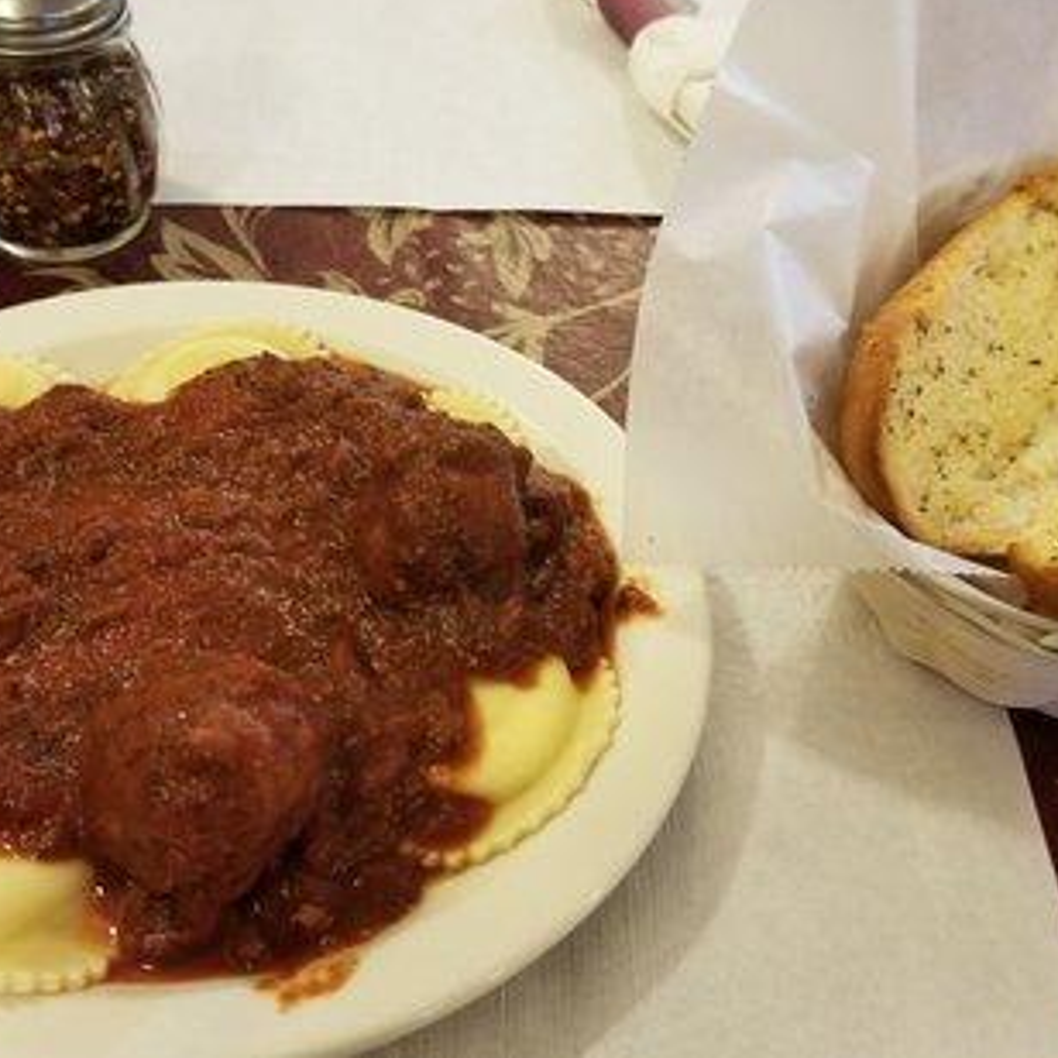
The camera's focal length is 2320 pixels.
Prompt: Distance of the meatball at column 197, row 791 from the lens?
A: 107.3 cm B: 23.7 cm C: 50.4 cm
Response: C: 50.4 cm

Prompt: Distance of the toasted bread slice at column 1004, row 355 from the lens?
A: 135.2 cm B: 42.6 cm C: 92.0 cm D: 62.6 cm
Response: D: 62.6 cm

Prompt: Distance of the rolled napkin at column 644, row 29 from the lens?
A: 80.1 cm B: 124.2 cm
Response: A: 80.1 cm

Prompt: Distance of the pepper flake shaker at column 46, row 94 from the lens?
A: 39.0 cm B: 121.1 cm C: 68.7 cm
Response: C: 68.7 cm

